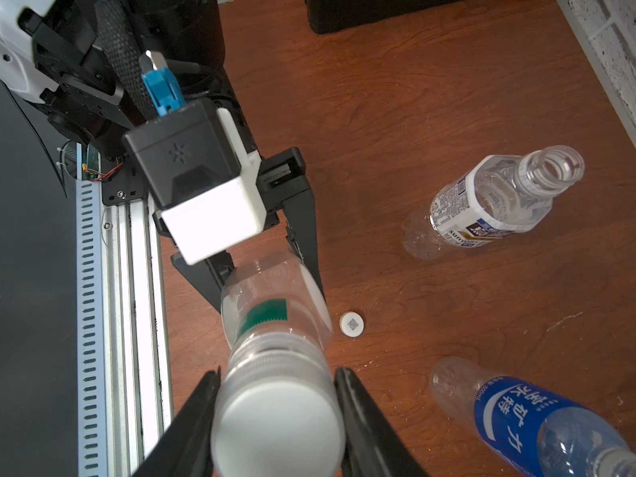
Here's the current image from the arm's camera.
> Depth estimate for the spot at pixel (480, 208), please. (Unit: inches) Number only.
9.3
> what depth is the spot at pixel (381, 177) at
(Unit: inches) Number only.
16.4
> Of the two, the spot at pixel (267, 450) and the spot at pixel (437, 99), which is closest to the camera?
spot at pixel (267, 450)
